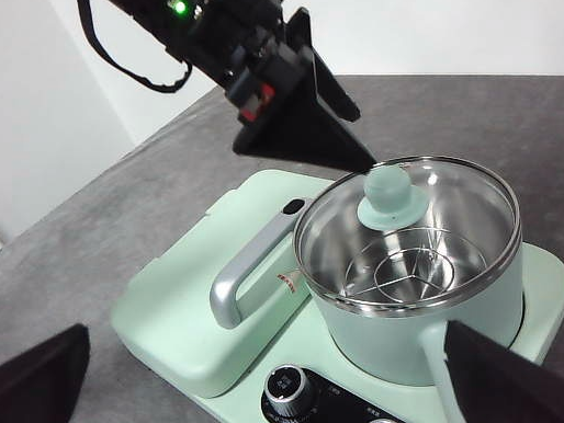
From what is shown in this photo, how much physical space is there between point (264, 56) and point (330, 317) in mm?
187

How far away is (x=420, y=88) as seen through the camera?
816 millimetres

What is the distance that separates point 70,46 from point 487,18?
1.09 meters

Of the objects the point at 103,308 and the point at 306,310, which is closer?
the point at 306,310

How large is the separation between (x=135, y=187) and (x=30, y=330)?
1.010 ft

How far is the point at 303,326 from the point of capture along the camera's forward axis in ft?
1.42

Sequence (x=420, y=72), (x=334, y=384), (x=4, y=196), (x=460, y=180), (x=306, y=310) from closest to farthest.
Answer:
(x=460, y=180) → (x=334, y=384) → (x=306, y=310) → (x=420, y=72) → (x=4, y=196)

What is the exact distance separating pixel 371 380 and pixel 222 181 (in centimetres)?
48.3

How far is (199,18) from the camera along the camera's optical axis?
0.27 metres

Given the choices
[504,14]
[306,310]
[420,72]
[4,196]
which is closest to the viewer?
[306,310]

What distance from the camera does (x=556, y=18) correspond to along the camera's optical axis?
2.195 feet

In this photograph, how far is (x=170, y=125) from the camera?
3.412ft

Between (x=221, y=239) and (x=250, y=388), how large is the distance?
0.543 feet

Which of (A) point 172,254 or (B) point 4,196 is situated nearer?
(A) point 172,254

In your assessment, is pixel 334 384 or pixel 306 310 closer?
pixel 334 384

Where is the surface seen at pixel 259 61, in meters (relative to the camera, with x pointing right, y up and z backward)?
(-0.013, 0.084, -0.278)

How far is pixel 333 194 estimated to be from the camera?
405 mm

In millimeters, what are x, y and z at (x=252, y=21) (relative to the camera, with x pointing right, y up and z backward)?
(-17, 108, -283)

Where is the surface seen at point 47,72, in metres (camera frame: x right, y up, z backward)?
(-0.632, 0.375, -1.329)

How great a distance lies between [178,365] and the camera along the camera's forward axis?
0.41 m

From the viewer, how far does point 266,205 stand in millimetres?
533

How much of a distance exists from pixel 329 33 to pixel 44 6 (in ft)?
2.69

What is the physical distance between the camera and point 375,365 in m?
0.36
